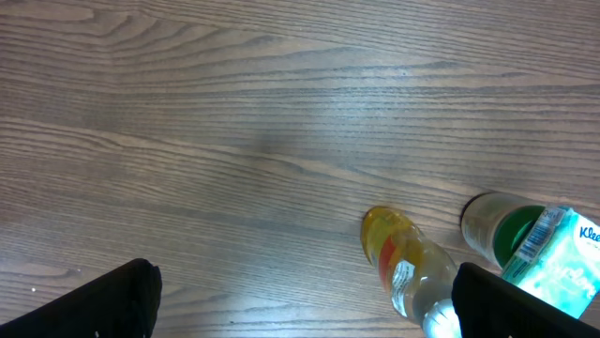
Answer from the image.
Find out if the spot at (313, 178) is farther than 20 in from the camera Nope
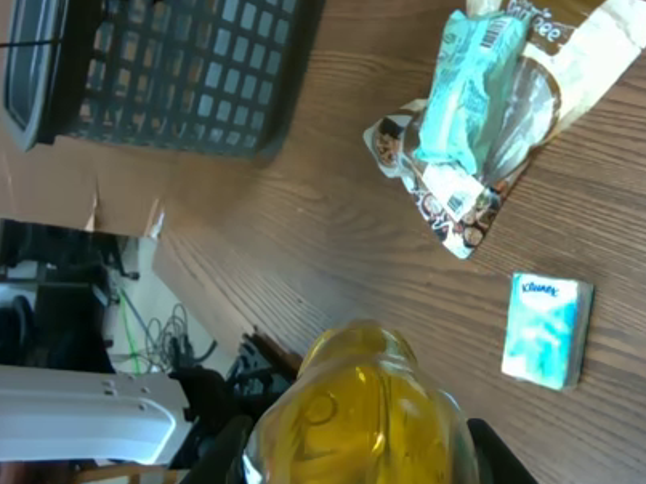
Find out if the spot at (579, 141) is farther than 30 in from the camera Nope
